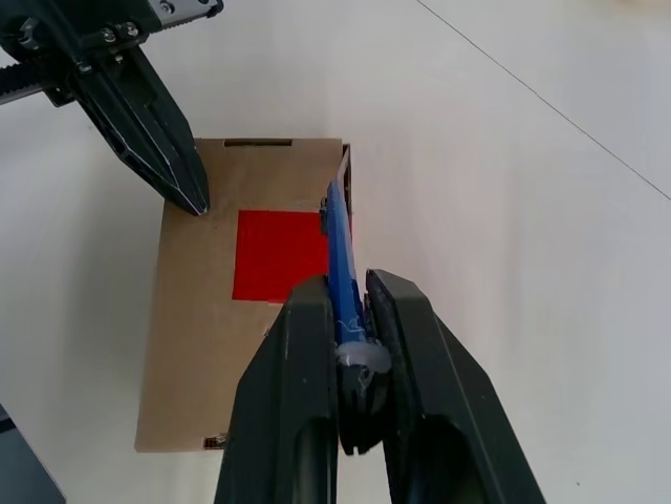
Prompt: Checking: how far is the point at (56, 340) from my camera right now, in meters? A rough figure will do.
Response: 0.23 meters

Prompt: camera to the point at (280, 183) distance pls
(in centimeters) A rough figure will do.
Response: 19 centimeters

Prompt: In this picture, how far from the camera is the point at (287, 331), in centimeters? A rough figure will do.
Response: 7 centimeters

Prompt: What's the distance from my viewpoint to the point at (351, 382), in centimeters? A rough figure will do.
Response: 7 centimeters

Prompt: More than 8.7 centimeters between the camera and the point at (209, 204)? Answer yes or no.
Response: Yes

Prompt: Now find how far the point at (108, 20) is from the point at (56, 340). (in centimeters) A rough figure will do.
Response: 18 centimeters

